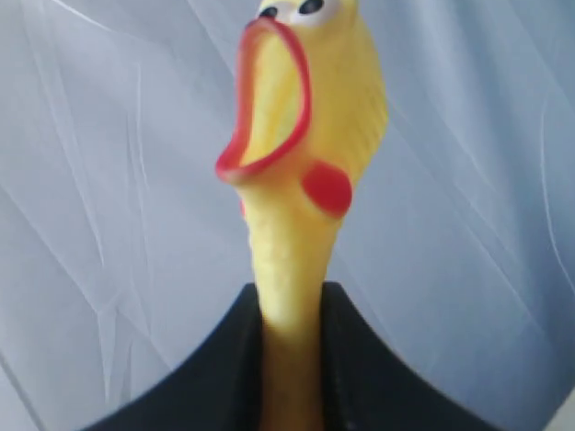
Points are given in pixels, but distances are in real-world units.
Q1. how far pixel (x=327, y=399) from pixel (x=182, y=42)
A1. It comes to 54.4cm.

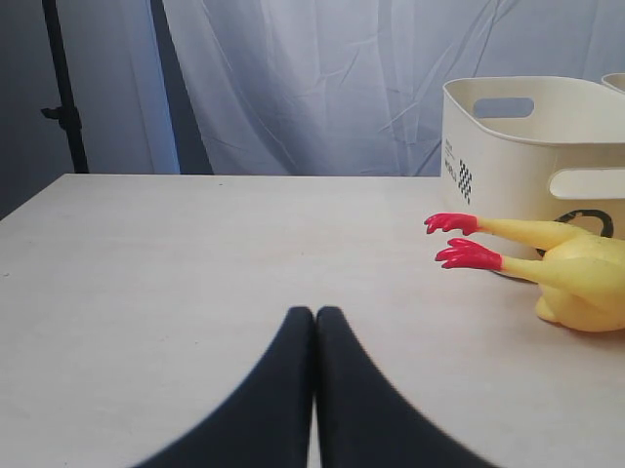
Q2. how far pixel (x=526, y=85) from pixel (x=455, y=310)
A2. It comes to 33.7cm.

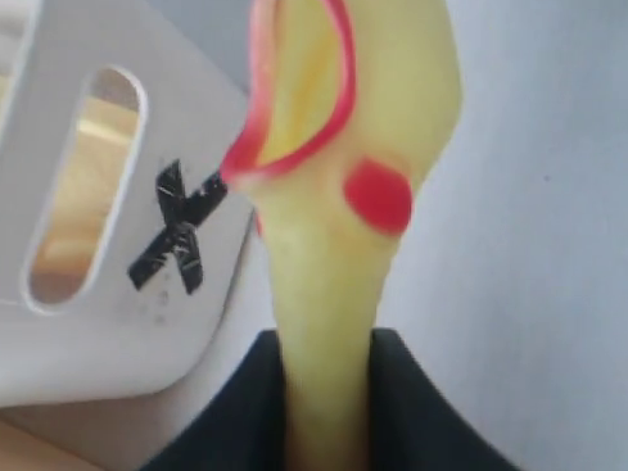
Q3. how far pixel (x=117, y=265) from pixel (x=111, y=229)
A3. It comes to 1.4cm.

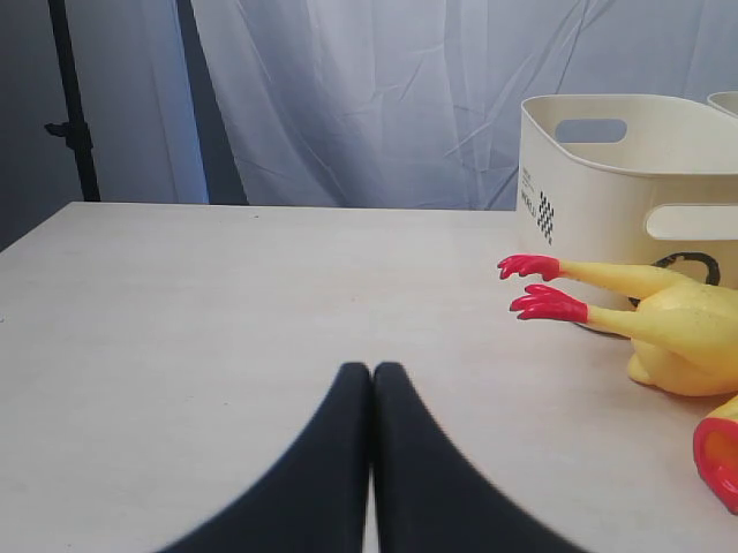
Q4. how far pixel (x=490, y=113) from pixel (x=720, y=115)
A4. It comes to 31.5cm.

